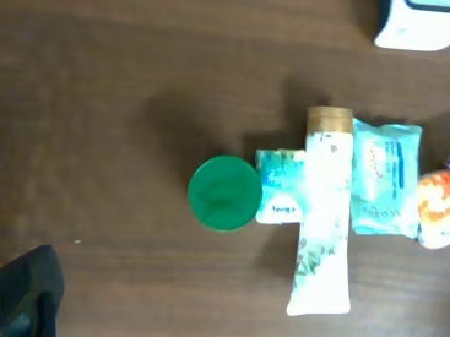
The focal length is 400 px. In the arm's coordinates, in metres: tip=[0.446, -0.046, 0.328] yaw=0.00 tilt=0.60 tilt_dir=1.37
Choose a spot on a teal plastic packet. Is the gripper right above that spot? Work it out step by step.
Teal plastic packet: at (384, 204)
Where the gripper would land: (221, 200)
Offset right in the picture ≈ 0.172 m
Offset up in the picture ≈ -0.007 m
Picture right, in the arm's axes = (cos(yaw), sin(yaw)) = (cos(0.00), sin(0.00)) = (1.000, 0.000)
Picture up, in the arm's axes = (-sin(yaw), cos(yaw)) = (0.000, 1.000)
Move = offset right × picture right + offset up × picture up = 0.172 × (1.000, 0.000) + (-0.007) × (0.000, 1.000) = (0.172, -0.007) m
New position = tip + move = (0.446, -0.046) + (0.172, -0.007) = (0.618, -0.053) m
Distance to move = √(0.172² + (-0.007)²) = 0.172 m
Lined up (within 0.02 m)? 0.172 ≥ 0.02, so no
